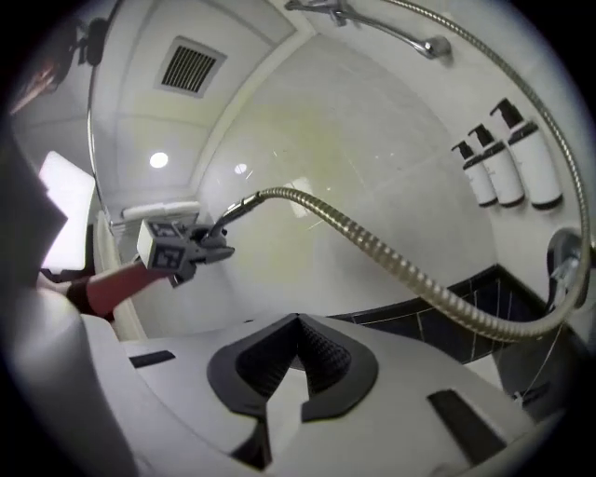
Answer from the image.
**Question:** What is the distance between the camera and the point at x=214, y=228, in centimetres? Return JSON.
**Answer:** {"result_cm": 29.1}

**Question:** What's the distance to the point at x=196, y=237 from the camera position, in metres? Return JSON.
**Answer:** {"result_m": 0.302}

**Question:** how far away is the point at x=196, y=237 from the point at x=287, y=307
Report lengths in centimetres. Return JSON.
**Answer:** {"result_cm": 60.8}

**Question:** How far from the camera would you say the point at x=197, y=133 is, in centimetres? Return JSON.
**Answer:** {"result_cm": 63.6}

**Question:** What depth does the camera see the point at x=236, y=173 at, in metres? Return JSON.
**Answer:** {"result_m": 0.718}

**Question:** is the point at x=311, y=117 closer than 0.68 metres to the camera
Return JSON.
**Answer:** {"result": true}

